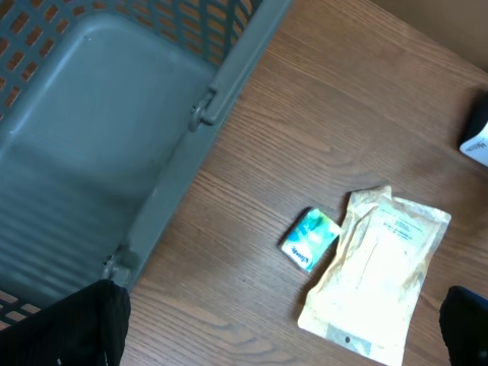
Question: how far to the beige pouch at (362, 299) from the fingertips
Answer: Roughly 37.7 cm

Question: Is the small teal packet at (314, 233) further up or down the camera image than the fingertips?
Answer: Up

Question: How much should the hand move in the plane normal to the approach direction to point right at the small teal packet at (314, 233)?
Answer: Right: 4.5 cm, then down: 18.0 cm

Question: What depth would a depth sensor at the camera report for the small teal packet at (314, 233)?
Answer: Roughly 44.0 cm

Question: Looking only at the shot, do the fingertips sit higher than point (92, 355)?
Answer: Yes

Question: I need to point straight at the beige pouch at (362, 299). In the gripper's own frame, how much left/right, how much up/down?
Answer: Right: 10.8 cm, then down: 25.7 cm

